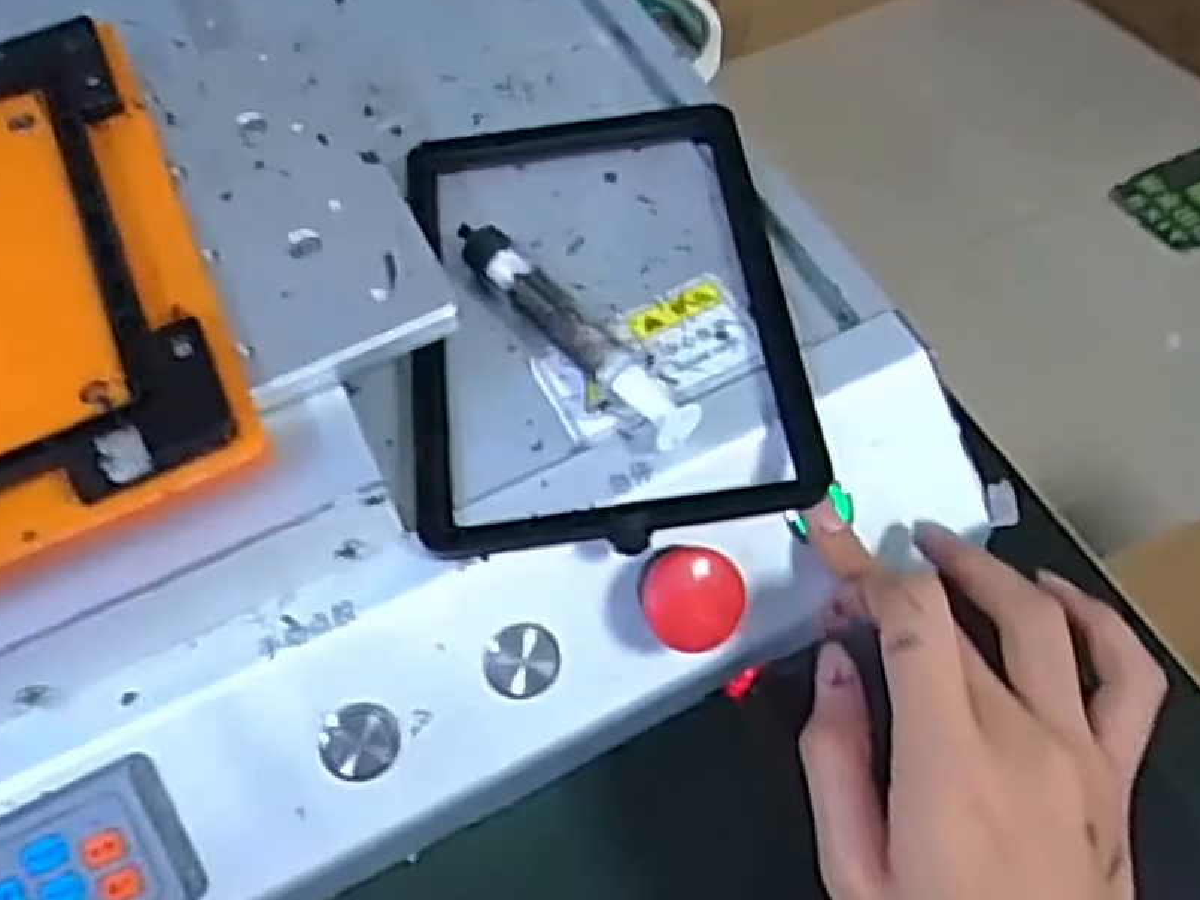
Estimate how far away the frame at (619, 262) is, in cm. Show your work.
Endpoints: (619, 115), (619, 553)
Actual span: about 14.2 cm
Span in the image = 553 - 115 = 438 px
Focal length: about 1130 px
Depth = focal length * actual span / span in the image = 1130 * 14.2 / 438 = 36.6 cm
